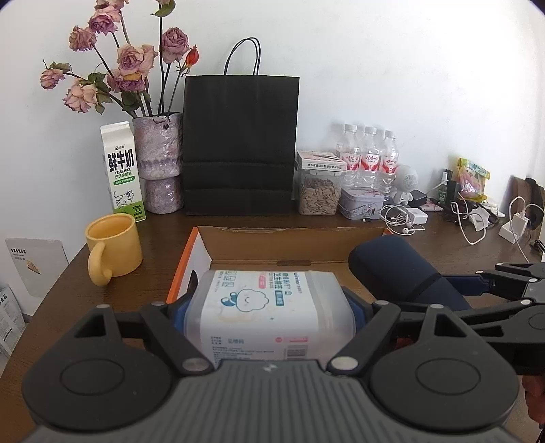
Compute the depth difference, the black paper bag at (240, 147) minus the yellow mug at (114, 247). Tell me briefly.
19.4 cm.

From the navy case at (399, 269), how far is the milk carton at (123, 170)? Tell me briefly.
Around 53.8 cm.

What's farther from the viewpoint: the open cardboard box at (290, 233) or the seed jar at (318, 187)? Answer in a sentence.
I think the seed jar.

Work out how far the navy case at (399, 269) is from the camera's viewpoint. Answer in a sentence.
The depth is 18.1 cm.

If you measured straight from the open cardboard box at (290, 233) to the spot at pixel (231, 207) with a ruler, what would you get? Tell me briefly.
approx 22.9 cm

is the milk carton at (123, 170) behind the spot at pixel (156, 212) depth-wise
No

